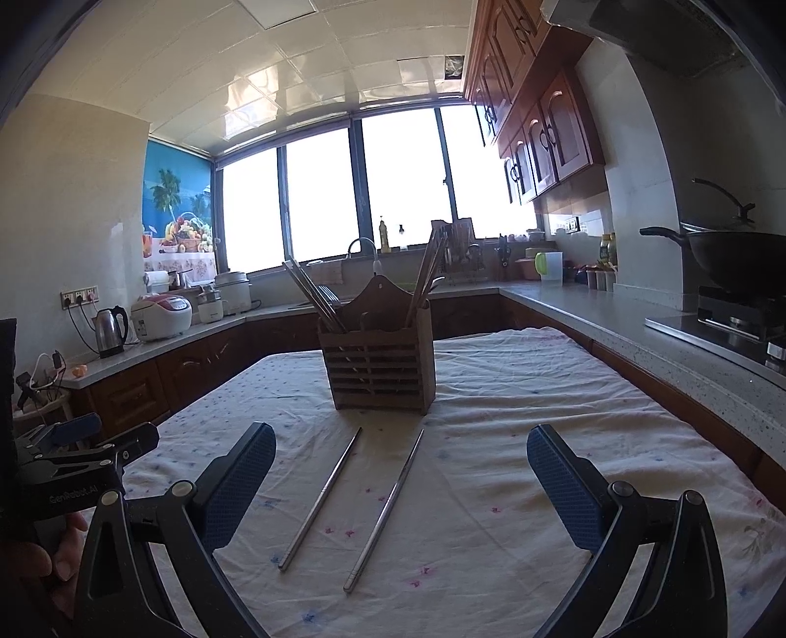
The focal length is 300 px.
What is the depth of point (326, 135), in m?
2.037
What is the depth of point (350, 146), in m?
2.036
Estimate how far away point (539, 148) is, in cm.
114.1
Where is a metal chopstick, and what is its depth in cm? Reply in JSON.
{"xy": [356, 572], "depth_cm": 15.8}
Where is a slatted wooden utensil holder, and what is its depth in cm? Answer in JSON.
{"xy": [380, 364], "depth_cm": 39.7}
